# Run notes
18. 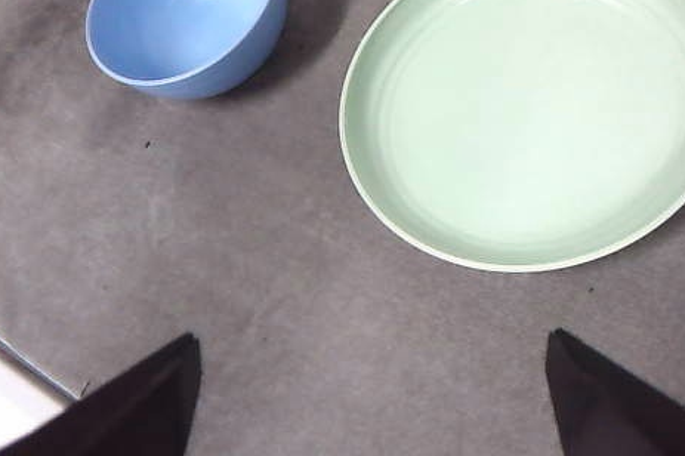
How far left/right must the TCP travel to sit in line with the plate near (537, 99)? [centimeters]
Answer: right: 9.0 cm
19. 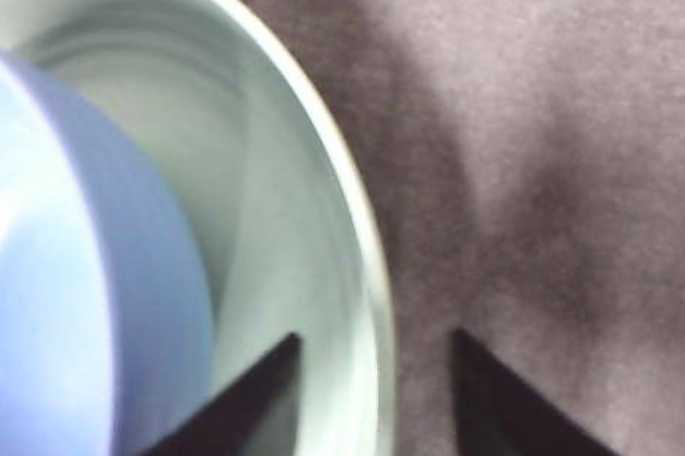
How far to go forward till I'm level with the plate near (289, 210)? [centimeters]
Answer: 3.7 cm
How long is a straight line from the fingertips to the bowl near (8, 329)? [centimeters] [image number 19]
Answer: 11.2 cm
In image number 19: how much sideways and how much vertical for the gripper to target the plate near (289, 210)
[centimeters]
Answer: left: 2.0 cm, up: 1.3 cm
